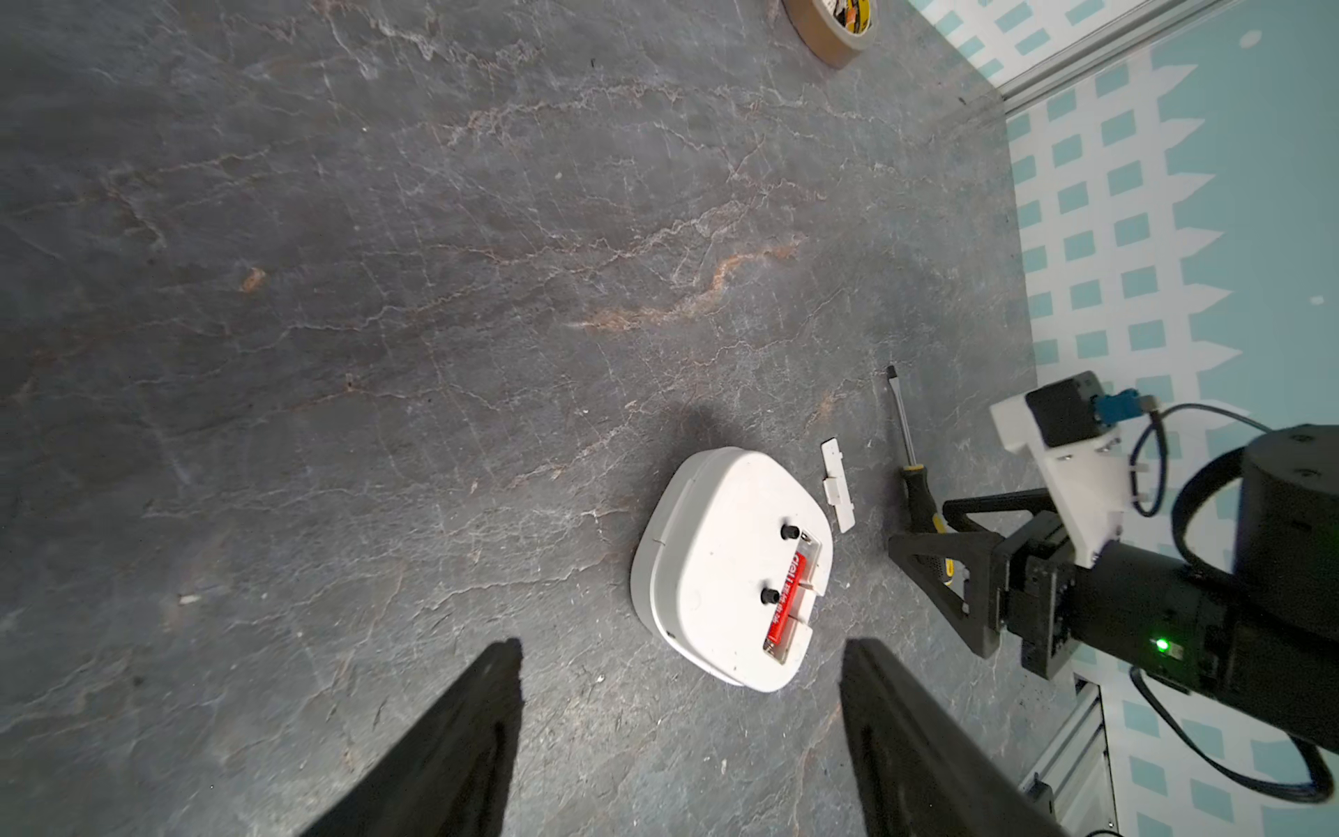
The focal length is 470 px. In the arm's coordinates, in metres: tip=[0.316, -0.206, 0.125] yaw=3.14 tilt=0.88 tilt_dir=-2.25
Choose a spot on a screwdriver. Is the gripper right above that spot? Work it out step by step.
Screwdriver: pixel (913, 472)
Spot straight below the gripper: (506, 588)
Gap right in the image ≈ 0.294 m
Gap up in the image ≈ 0.047 m
Image right, in the arm's axes = (cos(yaw), sin(yaw)) = (cos(3.14), sin(3.14)) = (-1.000, 0.002)
Image up, in the arm's axes = (-sin(yaw), cos(yaw)) = (-0.002, -1.000)
Move = gap right * image right + gap up * image up = 0.294 * (-1.000, 0.002) + 0.047 * (-0.002, -1.000) = (-0.294, -0.046) m
New position = tip + move = (0.316, -0.206) + (-0.294, -0.046) = (0.022, -0.252) m
Length of the move = sqrt((-0.294)^2 + (-0.046)^2) = 0.298 m
Lined up (within 0.02 m)? 0.298 >= 0.02, so no
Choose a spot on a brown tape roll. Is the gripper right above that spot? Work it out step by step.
Brown tape roll: pixel (834, 44)
Spot straight below the gripper: (506, 588)
Gap right in the image ≈ 0.208 m
Gap up in the image ≈ 0.335 m
Image right, in the arm's axes = (cos(yaw), sin(yaw)) = (cos(3.14), sin(3.14)) = (-1.000, 0.002)
Image up, in the arm's axes = (-sin(yaw), cos(yaw)) = (-0.002, -1.000)
Move = gap right * image right + gap up * image up = 0.208 * (-1.000, 0.002) + 0.335 * (-0.002, -1.000) = (-0.209, -0.335) m
New position = tip + move = (0.316, -0.206) + (-0.209, -0.335) = (0.107, -0.541) m
Length of the move = sqrt((-0.209)^2 + (-0.335)^2) = 0.395 m
Lined up (within 0.02 m)? 0.395 >= 0.02, so no
